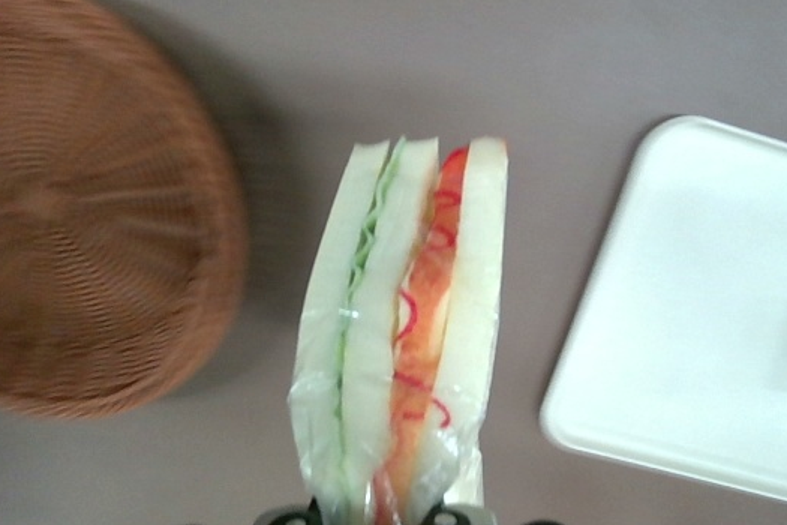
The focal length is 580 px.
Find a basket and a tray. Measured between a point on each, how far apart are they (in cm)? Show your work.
Basket: pixel (84, 207), depth ≈ 39.2 cm
Tray: pixel (699, 327), depth ≈ 43.2 cm
Offset in the image plane ≈ 44.2 cm
Depth offset = 43.2 − 39.2 = 4.0 cm
Straight-line distance = √(offset in the image plane² + depth offset²) = √(44.2² + 4.0²) = 44.4 cm
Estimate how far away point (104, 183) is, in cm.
38.7
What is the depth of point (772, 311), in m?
0.43
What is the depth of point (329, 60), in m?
0.38
